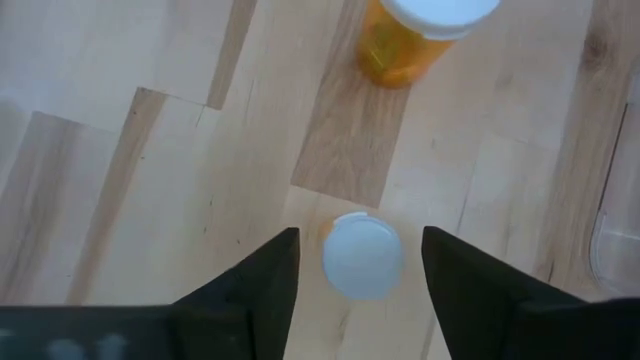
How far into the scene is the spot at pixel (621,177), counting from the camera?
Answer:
Roughly 177 millimeters.
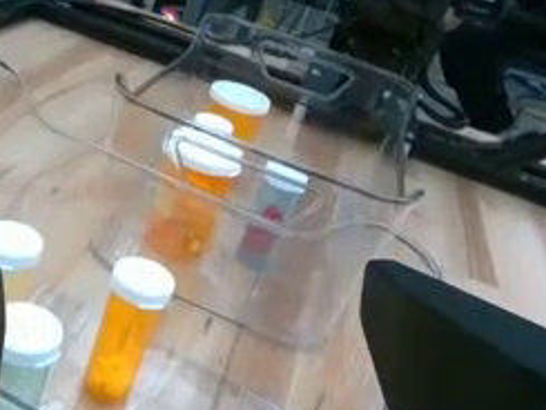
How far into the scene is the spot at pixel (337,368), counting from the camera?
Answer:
Roughly 410 millimeters.
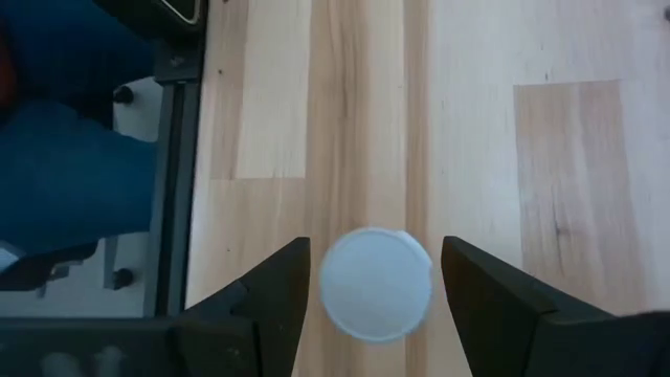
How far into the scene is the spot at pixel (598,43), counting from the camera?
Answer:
Roughly 134 millimeters.
